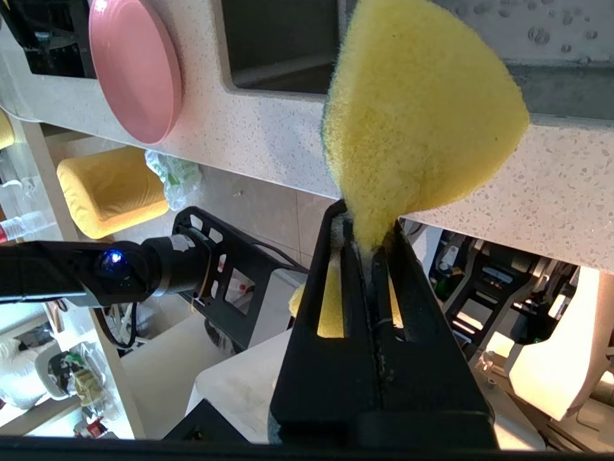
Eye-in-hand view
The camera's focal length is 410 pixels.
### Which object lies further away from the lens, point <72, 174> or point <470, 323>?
Point <72, 174>.

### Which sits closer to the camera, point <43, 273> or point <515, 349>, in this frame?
Point <43, 273>.

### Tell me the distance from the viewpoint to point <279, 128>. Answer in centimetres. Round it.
About 45 centimeters.

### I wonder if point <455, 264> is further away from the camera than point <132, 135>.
Yep.

